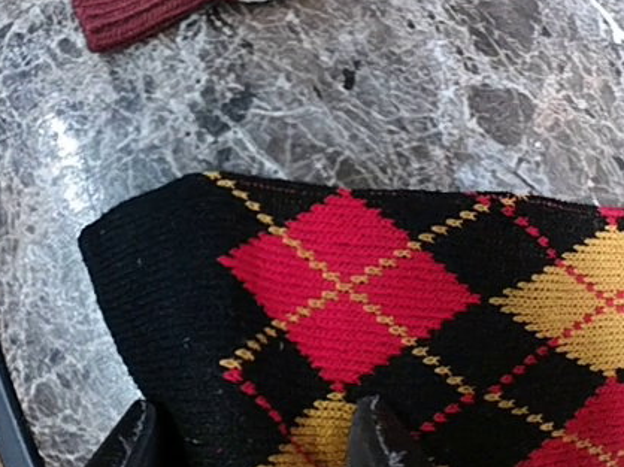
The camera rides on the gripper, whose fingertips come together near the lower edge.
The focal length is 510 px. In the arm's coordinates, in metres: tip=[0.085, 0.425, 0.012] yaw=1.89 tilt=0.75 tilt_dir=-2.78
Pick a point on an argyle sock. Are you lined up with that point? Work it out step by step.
Argyle sock: pixel (551, 342)
Where the gripper would land if lowered vertically: (256, 445)
Gap right in the image ≈ 0.062 m
Gap up in the image ≈ 0.018 m
Image right, in the arm's axes = (cos(yaw), sin(yaw)) = (cos(1.89), sin(1.89)) = (-0.314, 0.949)
Image up, in the arm's axes = (-sin(yaw), cos(yaw)) = (-0.949, -0.314)
Move = gap right · image right + gap up · image up = 0.062 · (-0.314, 0.949) + 0.018 · (-0.949, -0.314) = (-0.037, 0.053) m
Target = tip + move = (0.085, 0.425) + (-0.037, 0.053) = (0.048, 0.478) m
Distance to move = √((-0.037)² + 0.053²) = 0.065 m
Lined up (within 0.02 m)? 0.065 ≥ 0.02, so no
